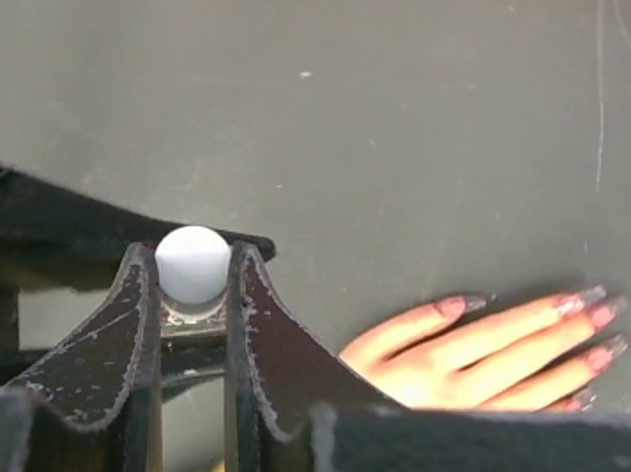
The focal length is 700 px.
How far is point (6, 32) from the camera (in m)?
0.524
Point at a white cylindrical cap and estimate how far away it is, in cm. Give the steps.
Location: (193, 255)
Edge pixels: (192, 227), (192, 304)
Size in pixels = 304 − 227 = 77 px
True size ≈ 1.6 cm
Distance from the camera = focal length × true size / size in pixels = 700 × 1.6 / 77 = 14.5 cm
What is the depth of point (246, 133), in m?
0.444
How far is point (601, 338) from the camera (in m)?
0.357
